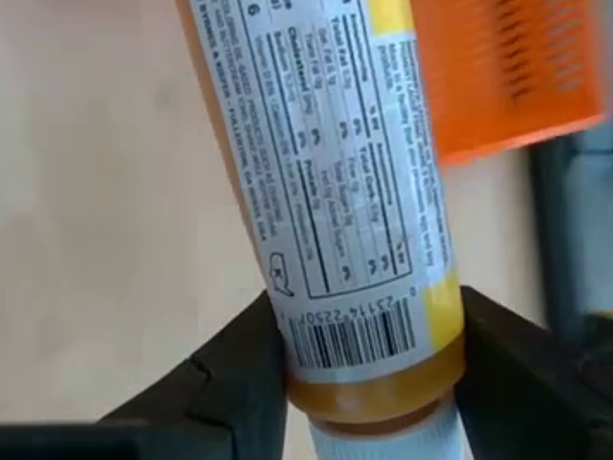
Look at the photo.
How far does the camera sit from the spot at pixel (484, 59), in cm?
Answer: Roughly 29.6 cm.
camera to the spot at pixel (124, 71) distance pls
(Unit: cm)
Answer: Roughly 20.8 cm.
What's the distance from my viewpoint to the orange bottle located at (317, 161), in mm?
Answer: Roughly 74 mm.
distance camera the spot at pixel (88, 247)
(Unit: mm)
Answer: Roughly 207 mm.
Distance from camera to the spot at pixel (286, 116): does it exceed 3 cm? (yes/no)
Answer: Yes.
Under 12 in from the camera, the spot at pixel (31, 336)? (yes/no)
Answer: Yes.
